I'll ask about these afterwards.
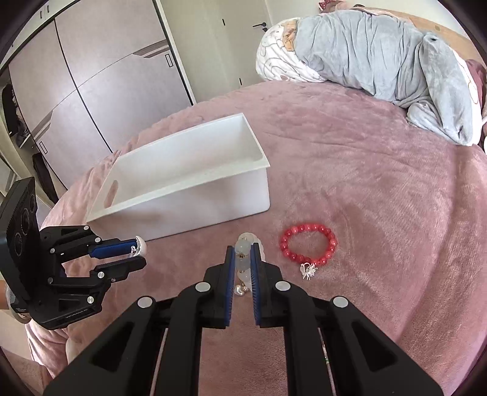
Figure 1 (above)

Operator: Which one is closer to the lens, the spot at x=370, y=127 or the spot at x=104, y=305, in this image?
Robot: spot at x=104, y=305
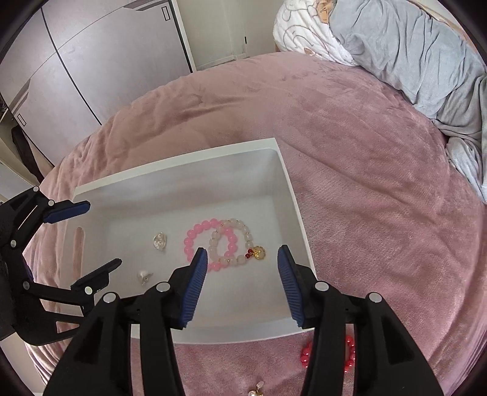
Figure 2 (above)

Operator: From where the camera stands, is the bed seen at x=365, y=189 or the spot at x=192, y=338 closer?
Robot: spot at x=192, y=338
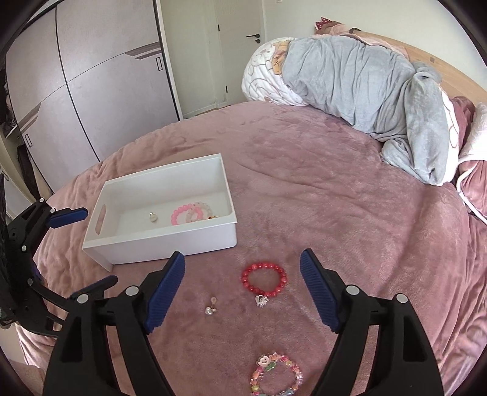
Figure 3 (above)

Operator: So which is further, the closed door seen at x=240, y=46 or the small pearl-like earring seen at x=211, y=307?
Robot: closed door
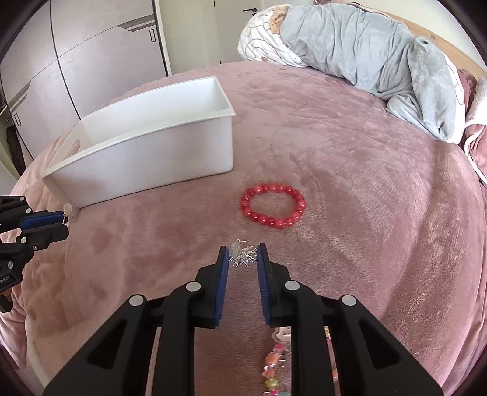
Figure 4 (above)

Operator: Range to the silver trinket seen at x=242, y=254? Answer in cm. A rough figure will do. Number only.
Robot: 12
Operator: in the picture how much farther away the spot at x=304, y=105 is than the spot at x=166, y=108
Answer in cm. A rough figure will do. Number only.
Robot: 10
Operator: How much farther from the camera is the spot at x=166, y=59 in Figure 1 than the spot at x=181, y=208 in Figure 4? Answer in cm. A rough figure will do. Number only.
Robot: 100
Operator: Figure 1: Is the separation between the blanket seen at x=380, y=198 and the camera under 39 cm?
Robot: Yes.
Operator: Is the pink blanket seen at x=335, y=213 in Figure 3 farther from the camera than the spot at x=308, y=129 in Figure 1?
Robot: No.
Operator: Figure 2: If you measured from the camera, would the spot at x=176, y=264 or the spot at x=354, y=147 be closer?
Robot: spot at x=176, y=264
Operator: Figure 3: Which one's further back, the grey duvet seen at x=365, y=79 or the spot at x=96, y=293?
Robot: grey duvet seen at x=365, y=79
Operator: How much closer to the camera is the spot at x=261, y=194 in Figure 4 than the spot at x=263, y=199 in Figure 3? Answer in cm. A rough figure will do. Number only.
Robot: 19
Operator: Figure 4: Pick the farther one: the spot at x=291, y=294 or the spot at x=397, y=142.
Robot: spot at x=397, y=142
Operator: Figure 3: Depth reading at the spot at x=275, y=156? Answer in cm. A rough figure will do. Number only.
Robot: 54
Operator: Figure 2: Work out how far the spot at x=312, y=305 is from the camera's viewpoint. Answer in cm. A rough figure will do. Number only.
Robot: 7
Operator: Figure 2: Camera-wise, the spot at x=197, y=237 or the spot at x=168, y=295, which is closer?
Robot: spot at x=168, y=295
